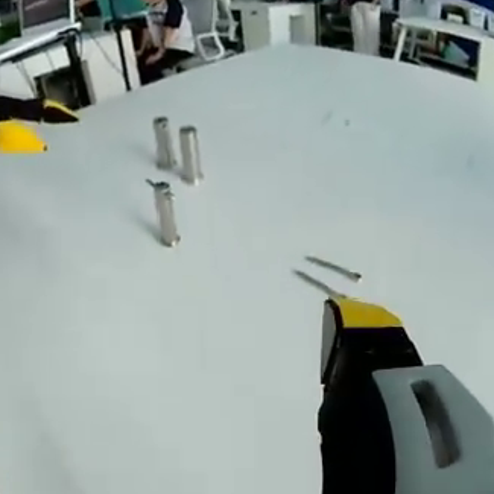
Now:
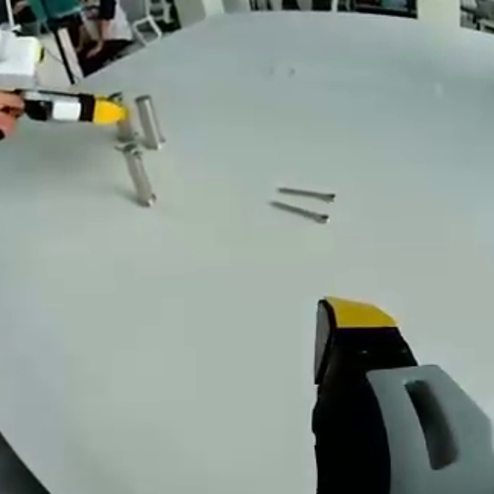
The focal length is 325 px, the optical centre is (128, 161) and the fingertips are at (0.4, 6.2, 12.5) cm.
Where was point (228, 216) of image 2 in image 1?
[248, 276]
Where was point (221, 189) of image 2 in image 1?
[247, 243]
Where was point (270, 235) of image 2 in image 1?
[289, 304]
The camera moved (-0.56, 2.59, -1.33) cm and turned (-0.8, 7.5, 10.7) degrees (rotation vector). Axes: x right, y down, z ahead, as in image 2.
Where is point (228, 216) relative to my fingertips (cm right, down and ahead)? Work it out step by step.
In image 1: (248, 276)
Lens distortion: too large to triangulate
Depth by eye ≈ 26.3 cm
Right of the camera ≈ 8.5 cm
Down from the camera ≈ 4.7 cm
From the fingertips = (right, down, depth) - fingertips = (8.5, 4.7, 26.3) - (0.4, 6.2, 12.5) = (8.1, -1.5, 13.8) cm
Would closing now pinch that exact spot? no
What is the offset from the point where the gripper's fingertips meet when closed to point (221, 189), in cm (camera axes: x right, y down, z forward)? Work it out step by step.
In image 1: (247, 243)
Lens distortion: too large to triangulate
Depth by eye ≈ 29.5 cm
Right of the camera ≈ 8.7 cm
Down from the camera ≈ 2.6 cm
From the fingertips = (right, down, depth) - fingertips = (8.7, 2.6, 29.5) - (0.4, 6.2, 12.5) = (8.3, -3.6, 17.0) cm
Would closing now pinch that exact spot? no
